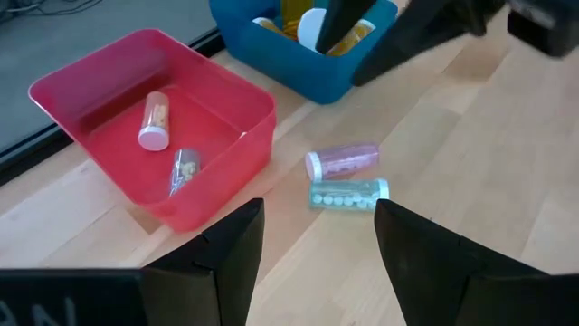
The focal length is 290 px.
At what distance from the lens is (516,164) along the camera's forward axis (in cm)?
27.9

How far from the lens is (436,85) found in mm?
347

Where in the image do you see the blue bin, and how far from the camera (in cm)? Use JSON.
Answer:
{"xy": [312, 80], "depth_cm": 30.5}

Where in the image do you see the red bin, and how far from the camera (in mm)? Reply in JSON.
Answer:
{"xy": [237, 94], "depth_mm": 267}

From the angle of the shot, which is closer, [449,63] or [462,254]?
[462,254]

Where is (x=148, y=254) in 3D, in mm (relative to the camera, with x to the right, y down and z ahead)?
(-113, 70, 231)

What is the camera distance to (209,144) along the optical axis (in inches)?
11.62

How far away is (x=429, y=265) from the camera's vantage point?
0.072 metres

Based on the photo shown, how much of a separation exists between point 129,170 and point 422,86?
33.0 centimetres

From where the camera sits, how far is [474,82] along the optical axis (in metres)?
0.349

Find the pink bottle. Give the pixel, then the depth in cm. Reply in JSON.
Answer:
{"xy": [343, 161], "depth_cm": 25.7}

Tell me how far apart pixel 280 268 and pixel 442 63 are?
32.5 cm

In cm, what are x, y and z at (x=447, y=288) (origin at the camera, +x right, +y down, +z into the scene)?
(3.5, 2.7, 6.5)

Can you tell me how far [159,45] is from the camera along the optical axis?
30.3 centimetres

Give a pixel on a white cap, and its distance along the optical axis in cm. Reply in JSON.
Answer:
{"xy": [154, 139], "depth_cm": 27.7}

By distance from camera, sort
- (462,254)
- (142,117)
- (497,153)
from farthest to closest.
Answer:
(142,117) → (497,153) → (462,254)

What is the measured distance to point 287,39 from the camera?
11.26 inches

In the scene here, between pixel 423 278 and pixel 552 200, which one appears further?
pixel 552 200

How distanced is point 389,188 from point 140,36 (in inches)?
11.07

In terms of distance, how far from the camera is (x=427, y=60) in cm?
37.5

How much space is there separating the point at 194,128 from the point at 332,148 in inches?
5.82

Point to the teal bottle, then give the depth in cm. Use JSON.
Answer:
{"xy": [348, 194], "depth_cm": 24.3}
